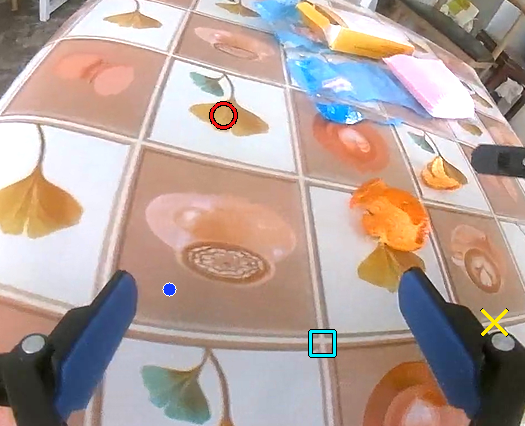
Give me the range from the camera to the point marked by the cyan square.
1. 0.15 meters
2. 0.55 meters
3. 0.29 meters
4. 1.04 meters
1
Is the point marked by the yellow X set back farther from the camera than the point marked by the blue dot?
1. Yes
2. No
1
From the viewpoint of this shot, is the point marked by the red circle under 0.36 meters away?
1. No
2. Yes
2
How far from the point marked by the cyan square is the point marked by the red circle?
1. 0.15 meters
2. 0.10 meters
1
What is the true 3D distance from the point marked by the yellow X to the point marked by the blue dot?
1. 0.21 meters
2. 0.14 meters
1
